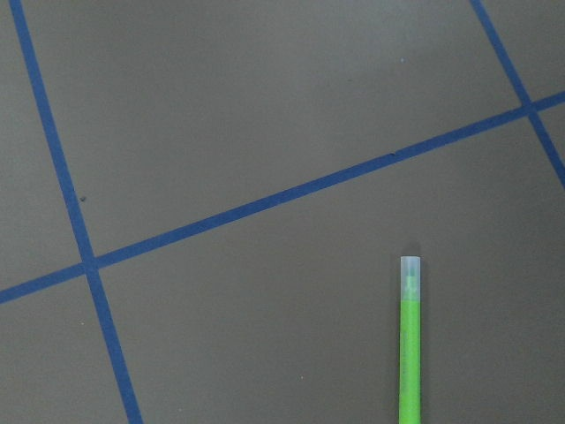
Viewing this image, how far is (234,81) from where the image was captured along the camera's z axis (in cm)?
36.2

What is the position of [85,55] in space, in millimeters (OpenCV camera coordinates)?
(-174, -140, 361)

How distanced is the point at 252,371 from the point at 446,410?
6.14 inches

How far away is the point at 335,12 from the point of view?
37.6cm

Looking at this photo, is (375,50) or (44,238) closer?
(44,238)

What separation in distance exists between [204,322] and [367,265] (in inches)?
5.55

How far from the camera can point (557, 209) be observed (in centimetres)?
35.3

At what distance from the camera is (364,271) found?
1.113 feet

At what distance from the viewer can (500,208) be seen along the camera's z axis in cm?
35.1

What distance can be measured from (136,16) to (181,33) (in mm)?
44

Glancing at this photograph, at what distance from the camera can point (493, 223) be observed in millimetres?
349

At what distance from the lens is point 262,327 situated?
0.330m

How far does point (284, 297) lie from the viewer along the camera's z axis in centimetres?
33.4

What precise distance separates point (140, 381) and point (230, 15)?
32.2 cm

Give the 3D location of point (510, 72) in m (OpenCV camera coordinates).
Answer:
(0.208, -0.128, 0.372)

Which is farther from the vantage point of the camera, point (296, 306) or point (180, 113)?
point (180, 113)

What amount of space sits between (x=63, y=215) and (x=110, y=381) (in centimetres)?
13.8

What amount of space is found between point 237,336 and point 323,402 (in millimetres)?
85

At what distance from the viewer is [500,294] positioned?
13.38 inches

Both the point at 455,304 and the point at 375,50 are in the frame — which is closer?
the point at 455,304

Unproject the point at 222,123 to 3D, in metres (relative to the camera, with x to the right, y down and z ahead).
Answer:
(-0.052, -0.078, 0.355)
